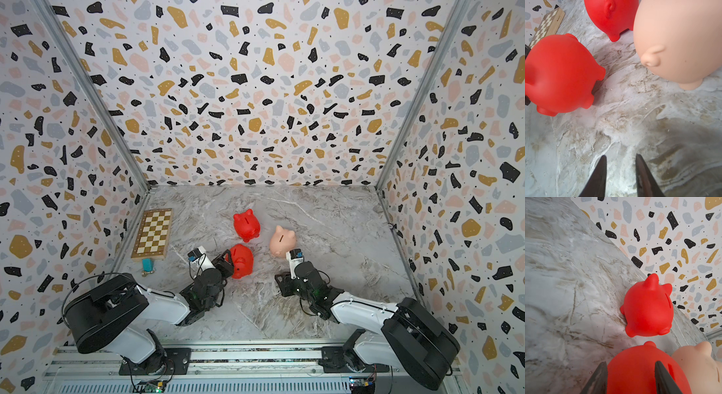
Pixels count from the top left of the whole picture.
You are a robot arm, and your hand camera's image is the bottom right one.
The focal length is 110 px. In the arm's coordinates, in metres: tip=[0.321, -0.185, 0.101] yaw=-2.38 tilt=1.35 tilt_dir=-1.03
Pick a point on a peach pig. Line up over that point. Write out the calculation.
Peach pig: pixel (703, 369)
Where the gripper would land: (628, 368)
Gap right in the picture ≈ 0.186 m
Gap up in the picture ≈ 0.037 m
Picture right, in the arm's axes = (cos(yaw), sin(yaw)) = (cos(-2.38), sin(-2.38)) = (-0.724, -0.690)
Picture up, in the arm's axes = (-sin(yaw), cos(yaw)) = (0.690, -0.724)
Move = gap right * picture right + gap up * picture up = 0.186 * (-0.724, -0.690) + 0.037 * (0.690, -0.724) = (-0.109, -0.155) m
New position = tip + move = (0.321, -0.185) + (-0.109, -0.155) = (0.212, -0.340) m
Length of the move = sqrt((-0.109)^2 + (-0.155)^2) = 0.189 m
Already lined up (within 0.02 m)? 0.189 >= 0.02, so no
